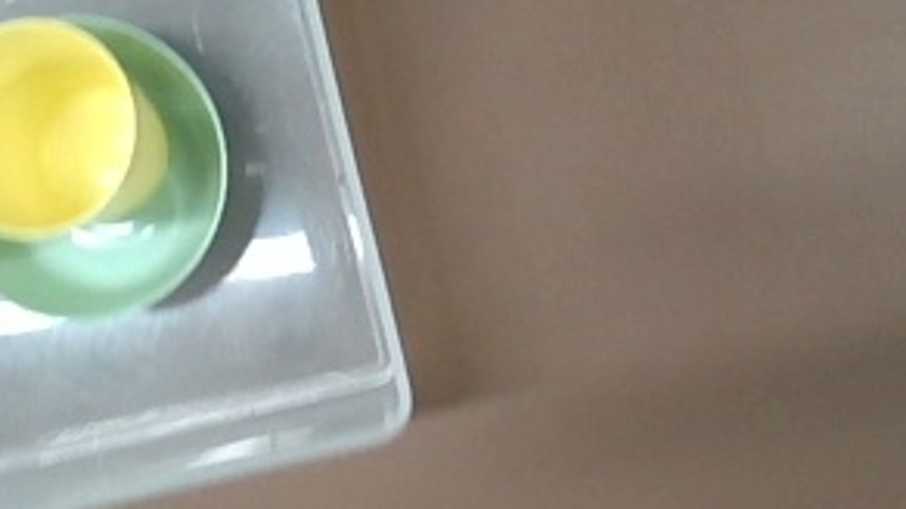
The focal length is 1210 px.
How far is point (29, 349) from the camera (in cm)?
52.1
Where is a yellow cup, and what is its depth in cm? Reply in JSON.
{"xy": [41, 138], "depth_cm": 44.5}
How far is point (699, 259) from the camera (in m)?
0.513
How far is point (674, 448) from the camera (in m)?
0.517
